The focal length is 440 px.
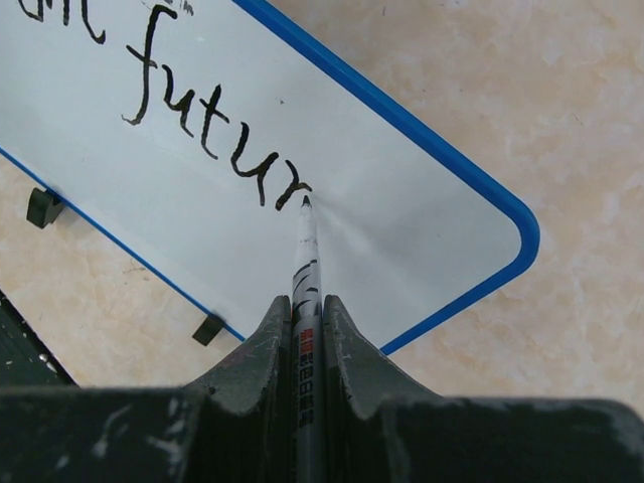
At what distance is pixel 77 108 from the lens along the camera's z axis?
230 millimetres

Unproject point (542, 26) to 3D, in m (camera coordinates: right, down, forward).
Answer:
(0.169, -0.165, 0.330)

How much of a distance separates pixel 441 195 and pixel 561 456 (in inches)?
5.29

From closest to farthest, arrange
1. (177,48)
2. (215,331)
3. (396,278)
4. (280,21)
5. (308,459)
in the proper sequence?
(308,459) < (280,21) < (177,48) < (396,278) < (215,331)

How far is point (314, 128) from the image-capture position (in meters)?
0.167

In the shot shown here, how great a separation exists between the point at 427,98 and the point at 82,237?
0.282 m

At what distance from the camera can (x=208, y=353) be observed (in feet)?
1.093

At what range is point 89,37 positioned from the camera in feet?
0.636

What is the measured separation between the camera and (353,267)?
0.206 meters

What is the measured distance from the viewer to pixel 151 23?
0.567 ft

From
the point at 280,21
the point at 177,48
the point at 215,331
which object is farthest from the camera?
the point at 215,331

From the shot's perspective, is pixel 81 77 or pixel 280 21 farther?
pixel 81 77

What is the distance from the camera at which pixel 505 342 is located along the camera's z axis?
13.31 inches

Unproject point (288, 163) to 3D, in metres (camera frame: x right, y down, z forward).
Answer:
(-0.014, -0.033, 0.184)

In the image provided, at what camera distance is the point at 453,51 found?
0.329m

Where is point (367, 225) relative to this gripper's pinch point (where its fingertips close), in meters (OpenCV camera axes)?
(0.023, -0.028, 0.037)

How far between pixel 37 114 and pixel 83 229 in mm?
102

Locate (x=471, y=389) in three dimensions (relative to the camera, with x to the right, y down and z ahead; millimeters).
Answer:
(118, 116, 339)

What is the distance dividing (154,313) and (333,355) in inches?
10.83

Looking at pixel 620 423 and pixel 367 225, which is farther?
pixel 367 225

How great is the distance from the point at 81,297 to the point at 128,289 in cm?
3.7

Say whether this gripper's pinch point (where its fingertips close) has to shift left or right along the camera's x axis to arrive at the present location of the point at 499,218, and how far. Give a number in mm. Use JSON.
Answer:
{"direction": "right", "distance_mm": 67}

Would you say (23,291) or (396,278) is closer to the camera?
(396,278)

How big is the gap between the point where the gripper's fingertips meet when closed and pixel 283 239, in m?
0.074

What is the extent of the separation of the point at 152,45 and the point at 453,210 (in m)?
0.139

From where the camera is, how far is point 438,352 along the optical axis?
13.28 inches

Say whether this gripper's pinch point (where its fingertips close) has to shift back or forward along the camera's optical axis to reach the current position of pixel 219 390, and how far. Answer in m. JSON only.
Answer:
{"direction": "back", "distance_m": 0.080}
